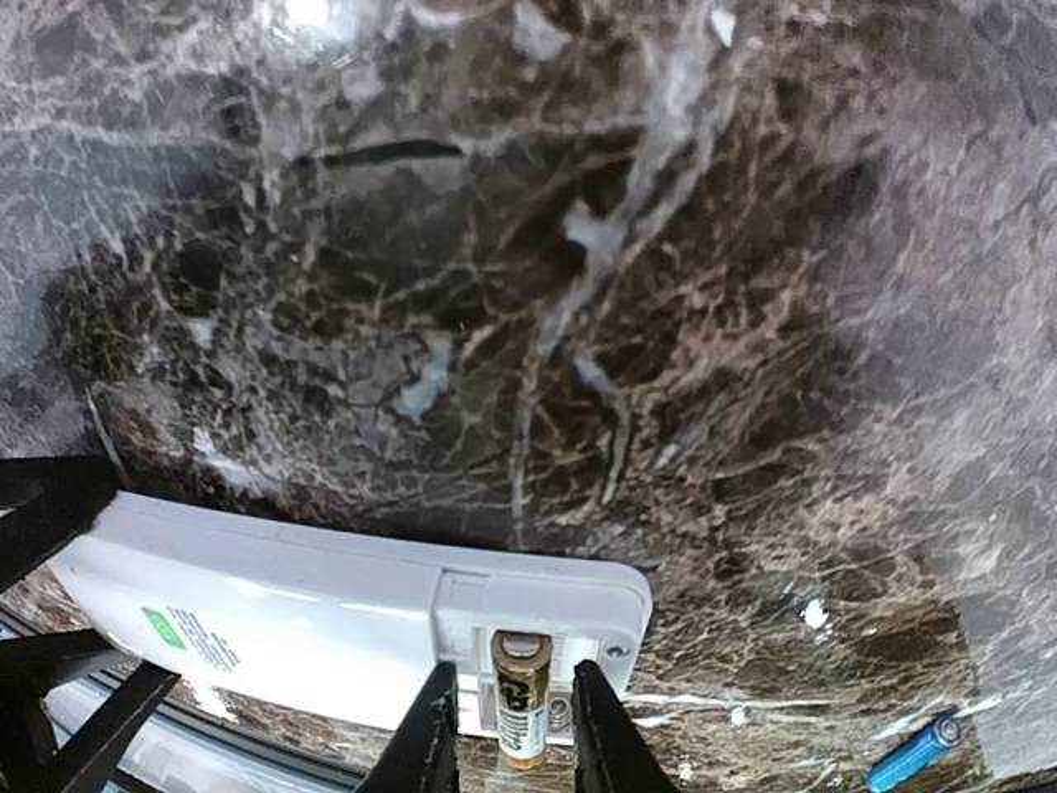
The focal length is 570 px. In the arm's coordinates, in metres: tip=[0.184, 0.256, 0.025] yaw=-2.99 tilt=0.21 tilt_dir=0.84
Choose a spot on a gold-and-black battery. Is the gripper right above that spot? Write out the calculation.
Gold-and-black battery: pixel (522, 694)
Where the gripper would land: (515, 684)
Gap right in the picture ~ 0.002 m
Gap up in the picture ~ 0.000 m
Picture right, in the arm's axes = (cos(yaw), sin(yaw)) = (cos(-2.99), sin(-2.99)) = (-0.989, -0.151)
Picture up, in the arm's axes = (-sin(yaw), cos(yaw)) = (0.151, -0.989)
Move = gap right * picture right + gap up * picture up = 0.002 * (-0.989, -0.151) + 0.000 * (0.151, -0.989) = (-0.002, 0.000) m
Target = tip + move = (0.184, 0.256) + (-0.002, 0.000) = (0.182, 0.256) m
Length of the move = sqrt((-0.002)**2 + 0.000**2) = 0.002 m
Lined up (within 0.02 m)? 0.002 < 0.02, so yes
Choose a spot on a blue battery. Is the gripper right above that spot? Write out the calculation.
Blue battery: pixel (914, 752)
Where the gripper would land: (515, 684)
Gap right in the picture ~ 0.119 m
Gap up in the picture ~ -0.060 m
Picture right, in the arm's axes = (cos(yaw), sin(yaw)) = (cos(-2.99), sin(-2.99)) = (-0.989, -0.151)
Picture up, in the arm's axes = (-sin(yaw), cos(yaw)) = (0.151, -0.989)
Move = gap right * picture right + gap up * picture up = 0.119 * (-0.989, -0.151) + (-0.060) * (0.151, -0.989) = (-0.127, 0.041) m
Target = tip + move = (0.184, 0.256) + (-0.127, 0.041) = (0.057, 0.297) m
Length of the move = sqrt((-0.127)**2 + 0.041**2) = 0.133 m
Lined up (within 0.02 m)? 0.133 >= 0.02, so no
